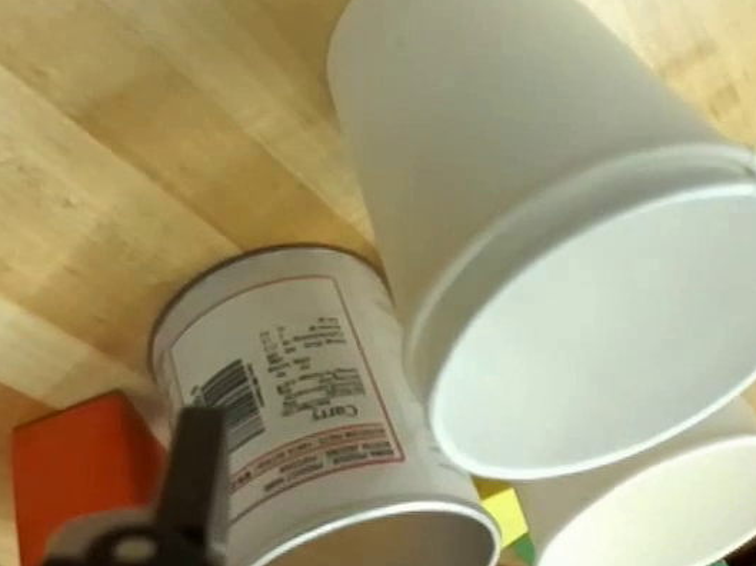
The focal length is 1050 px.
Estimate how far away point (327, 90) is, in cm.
25.1
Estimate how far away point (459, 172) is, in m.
0.186
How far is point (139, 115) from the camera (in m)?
0.241
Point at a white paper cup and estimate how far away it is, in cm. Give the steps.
Pixel: (599, 240)
Endpoints: (384, 266), (702, 119)
Size in the image = √((702 - 384)² + (266 - 119)²) = 350 px
Real size ≈ 6.2 cm
Depth = focal length · real size / size in the image = 1050 · 6.2 / 350 = 18.6 cm
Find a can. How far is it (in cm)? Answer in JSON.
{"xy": [333, 486], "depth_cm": 24.0}
